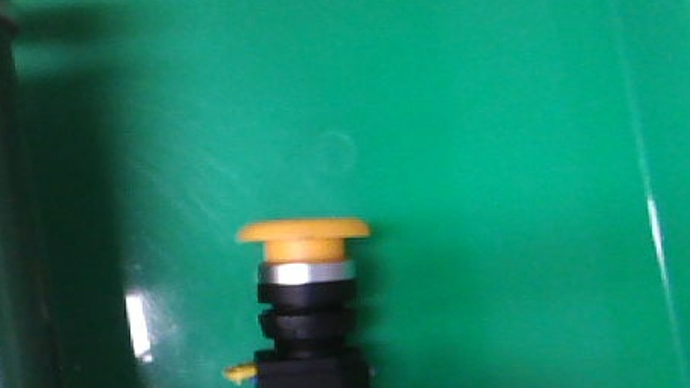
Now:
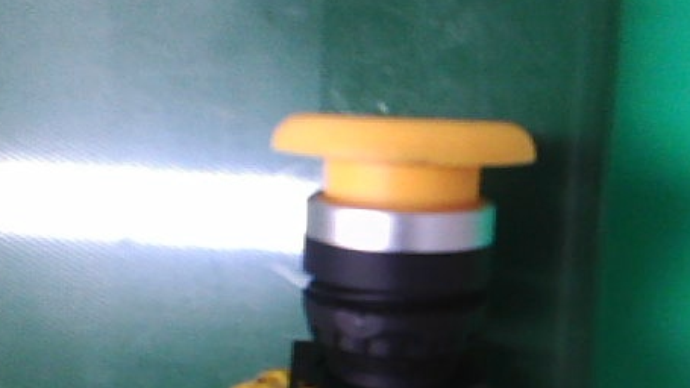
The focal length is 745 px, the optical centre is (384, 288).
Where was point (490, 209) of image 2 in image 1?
moved
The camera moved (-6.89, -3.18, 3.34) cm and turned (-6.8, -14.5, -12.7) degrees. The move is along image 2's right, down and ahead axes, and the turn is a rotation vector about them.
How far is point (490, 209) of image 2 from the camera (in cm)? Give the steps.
In image 1: it moved, so can't triangulate
Depth ≈ 10.4 cm
